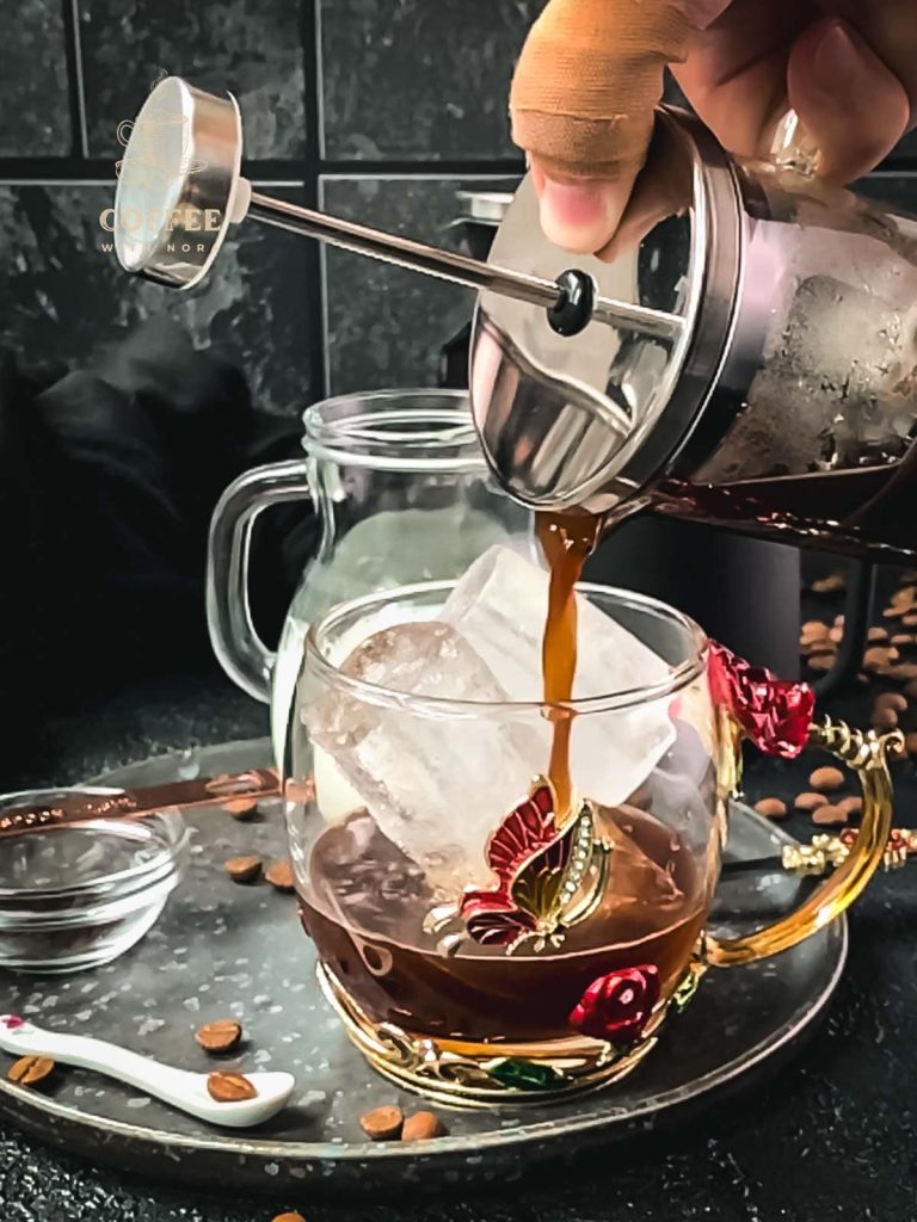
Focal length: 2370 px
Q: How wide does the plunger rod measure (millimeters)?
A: 5
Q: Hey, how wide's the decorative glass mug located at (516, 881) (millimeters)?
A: 113
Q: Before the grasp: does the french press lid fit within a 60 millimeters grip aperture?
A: no
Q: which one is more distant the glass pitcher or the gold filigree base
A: glass pitcher
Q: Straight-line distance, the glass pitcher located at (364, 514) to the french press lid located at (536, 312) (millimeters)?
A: 119
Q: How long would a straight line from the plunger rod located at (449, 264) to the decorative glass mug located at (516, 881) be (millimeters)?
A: 127
